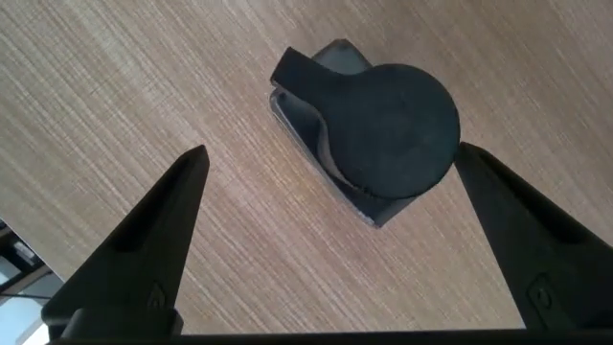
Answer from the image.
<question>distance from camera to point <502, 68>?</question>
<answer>190 mm</answer>
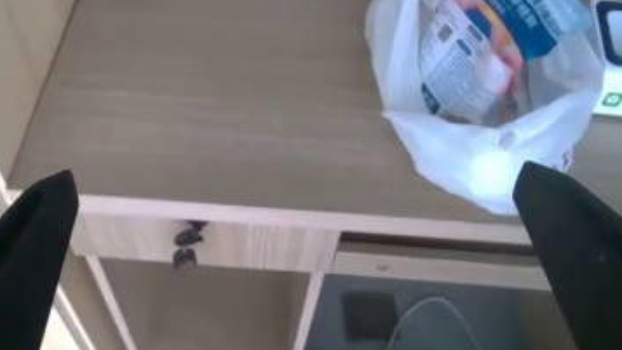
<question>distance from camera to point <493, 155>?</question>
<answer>452 mm</answer>
